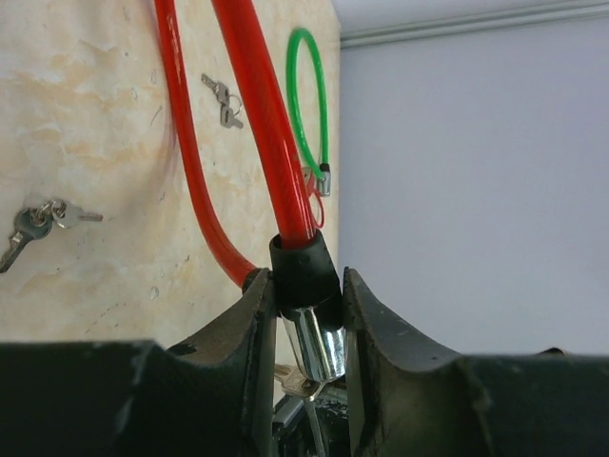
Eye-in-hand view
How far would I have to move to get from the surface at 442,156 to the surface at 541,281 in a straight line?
32.5 cm
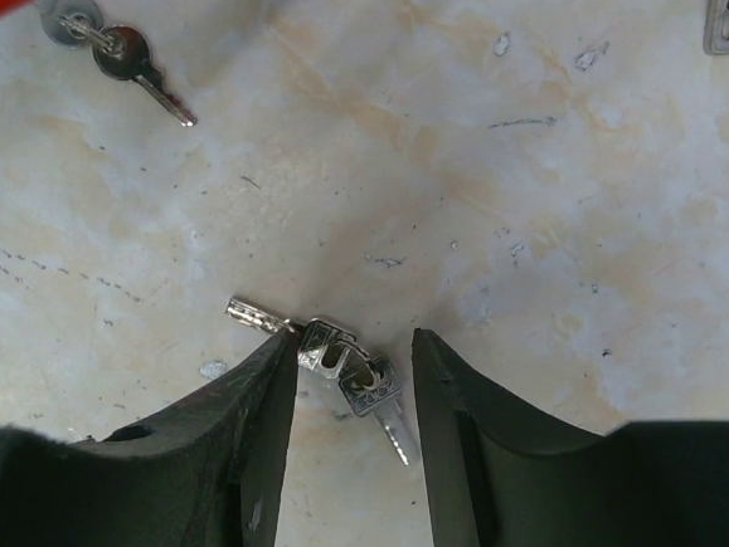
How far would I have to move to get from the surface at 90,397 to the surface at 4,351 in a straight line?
3.0 cm
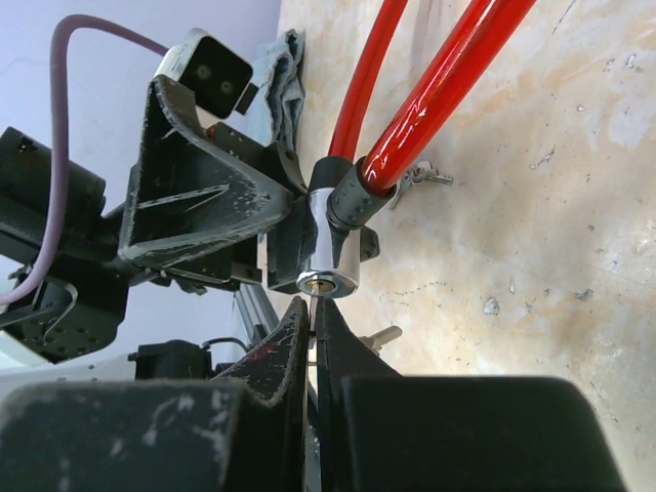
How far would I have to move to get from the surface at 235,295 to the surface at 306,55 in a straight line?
46.3 cm
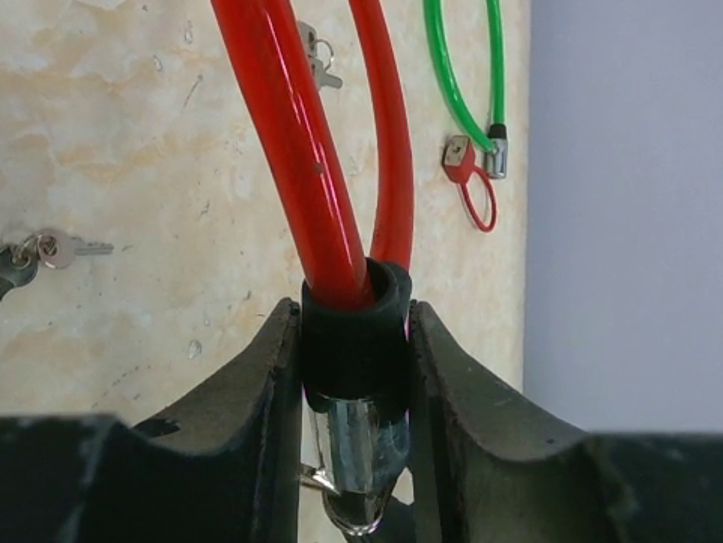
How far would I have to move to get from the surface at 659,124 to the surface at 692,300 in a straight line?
22.6 cm
